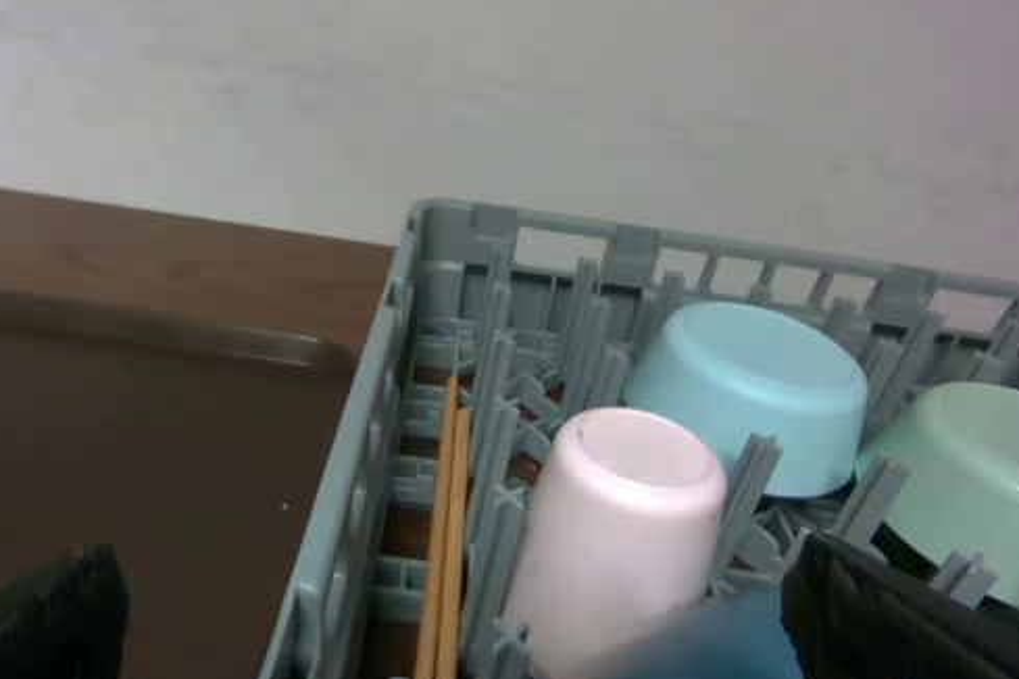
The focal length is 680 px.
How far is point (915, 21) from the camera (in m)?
0.504
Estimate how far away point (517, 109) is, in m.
0.557
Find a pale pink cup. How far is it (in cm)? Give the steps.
Location: (609, 577)
Opposite edges: (524, 535), (708, 579)
Apparent size = √((708 − 524)² + (579 − 535)²) = 189 px
Real size ≈ 6.0 cm
Distance from the camera = focal length × real size / apparent size = 680 × 6.0 / 189 = 21.6 cm
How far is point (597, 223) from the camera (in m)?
0.447
